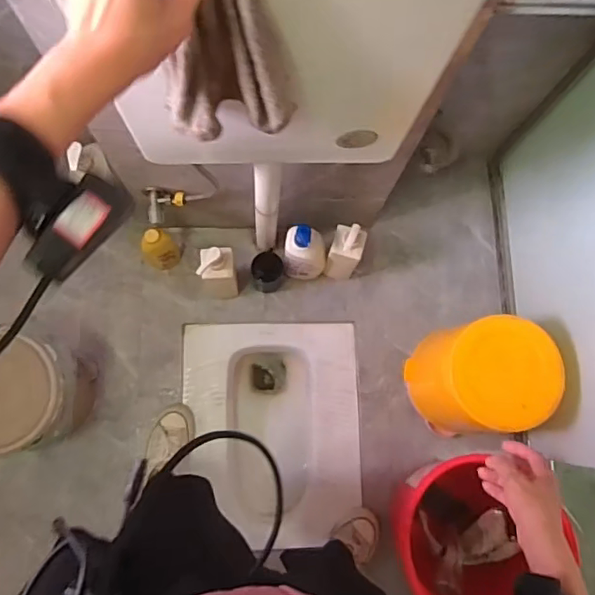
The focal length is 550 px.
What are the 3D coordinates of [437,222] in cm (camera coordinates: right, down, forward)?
(36.8, -19.7, 143.7)

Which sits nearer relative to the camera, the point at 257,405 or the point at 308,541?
the point at 308,541

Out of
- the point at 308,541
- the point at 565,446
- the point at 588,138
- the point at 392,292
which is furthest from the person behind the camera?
the point at 392,292

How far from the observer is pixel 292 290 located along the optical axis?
1413 millimetres

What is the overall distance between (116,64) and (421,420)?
3.948 feet

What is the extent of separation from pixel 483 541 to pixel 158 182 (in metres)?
1.026

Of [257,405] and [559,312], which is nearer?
[559,312]

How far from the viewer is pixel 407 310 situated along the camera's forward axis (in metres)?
1.422

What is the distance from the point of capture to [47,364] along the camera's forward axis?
1054mm

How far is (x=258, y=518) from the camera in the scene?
1.355 meters

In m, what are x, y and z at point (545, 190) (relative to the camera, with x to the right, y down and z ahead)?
(0.523, -0.226, 1.151)

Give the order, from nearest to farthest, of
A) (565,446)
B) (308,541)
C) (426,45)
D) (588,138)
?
(426,45)
(588,138)
(565,446)
(308,541)

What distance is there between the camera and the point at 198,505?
787 millimetres

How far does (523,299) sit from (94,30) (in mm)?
1208

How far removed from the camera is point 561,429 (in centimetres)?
116.6

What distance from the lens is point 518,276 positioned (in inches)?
52.42

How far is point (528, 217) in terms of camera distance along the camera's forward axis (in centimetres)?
122.5

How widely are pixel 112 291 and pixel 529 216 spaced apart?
999 millimetres

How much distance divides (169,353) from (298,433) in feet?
1.247

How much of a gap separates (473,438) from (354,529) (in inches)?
14.20

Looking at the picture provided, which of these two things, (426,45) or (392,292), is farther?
(392,292)

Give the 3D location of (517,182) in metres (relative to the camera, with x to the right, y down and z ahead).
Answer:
(0.515, -0.269, 1.278)

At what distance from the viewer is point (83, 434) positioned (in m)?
1.316
